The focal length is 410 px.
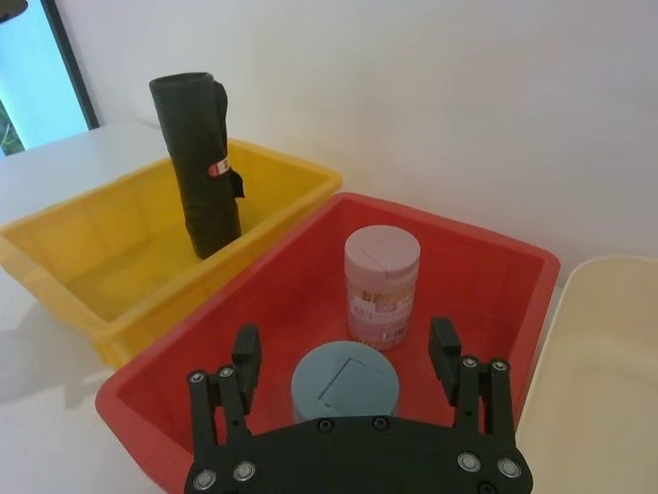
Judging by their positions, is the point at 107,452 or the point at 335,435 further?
the point at 107,452

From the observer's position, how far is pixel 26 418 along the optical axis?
26.1cm

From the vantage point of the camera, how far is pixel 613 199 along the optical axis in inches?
11.98

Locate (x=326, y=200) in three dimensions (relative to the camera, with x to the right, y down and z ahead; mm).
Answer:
(-4, -42, 359)

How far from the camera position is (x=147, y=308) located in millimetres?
243

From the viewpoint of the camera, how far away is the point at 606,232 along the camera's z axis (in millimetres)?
318

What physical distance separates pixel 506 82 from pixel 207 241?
281mm

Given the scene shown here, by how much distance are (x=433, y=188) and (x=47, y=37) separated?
2.620 ft

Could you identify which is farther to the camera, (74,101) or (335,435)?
(74,101)

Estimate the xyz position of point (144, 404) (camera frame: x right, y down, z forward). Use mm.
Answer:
(-99, 84, 214)

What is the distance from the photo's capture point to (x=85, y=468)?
0.237 metres

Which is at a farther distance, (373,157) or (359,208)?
(373,157)

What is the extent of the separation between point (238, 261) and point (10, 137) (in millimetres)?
2120

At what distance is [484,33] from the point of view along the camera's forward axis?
0.301 meters

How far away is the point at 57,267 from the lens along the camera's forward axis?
1.140 feet

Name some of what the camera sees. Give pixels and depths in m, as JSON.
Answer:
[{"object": "garbage bag", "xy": [198, 160], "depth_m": 0.323}, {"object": "pale pink jar", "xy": [384, 283], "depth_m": 0.250}, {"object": "blue-lidded jar", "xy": [343, 380], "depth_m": 0.184}, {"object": "yellow bin", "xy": [123, 256], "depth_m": 0.388}, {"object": "red bin", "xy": [258, 310], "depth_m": 0.281}]

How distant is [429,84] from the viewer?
347mm

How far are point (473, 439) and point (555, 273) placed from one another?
0.632ft
